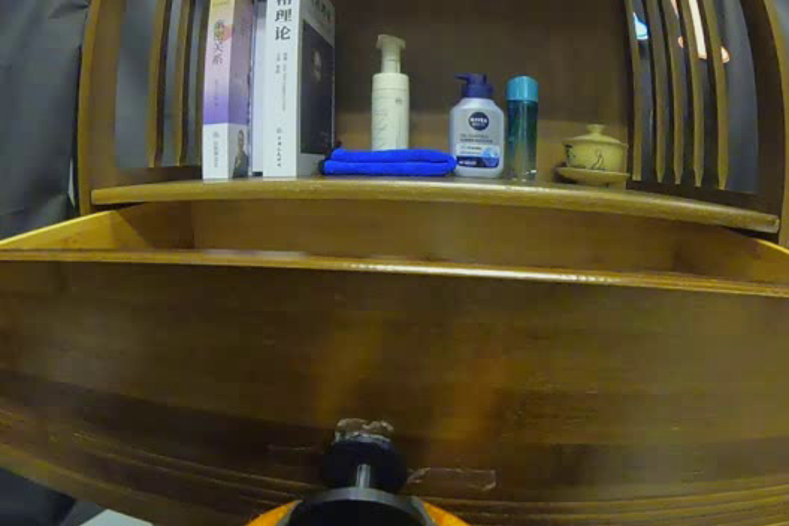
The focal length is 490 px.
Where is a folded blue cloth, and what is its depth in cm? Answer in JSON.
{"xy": [389, 162], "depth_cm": 47.4}
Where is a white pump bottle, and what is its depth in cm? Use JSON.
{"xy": [390, 99], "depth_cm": 50.2}
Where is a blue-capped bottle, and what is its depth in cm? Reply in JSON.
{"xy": [474, 132], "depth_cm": 49.7}
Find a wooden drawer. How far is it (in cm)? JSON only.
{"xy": [432, 359], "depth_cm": 14.5}
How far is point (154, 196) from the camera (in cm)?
33.5
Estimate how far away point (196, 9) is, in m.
0.442
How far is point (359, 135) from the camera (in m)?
0.617
